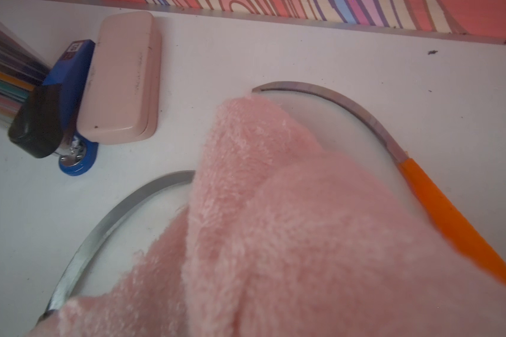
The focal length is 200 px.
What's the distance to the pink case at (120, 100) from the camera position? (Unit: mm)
208

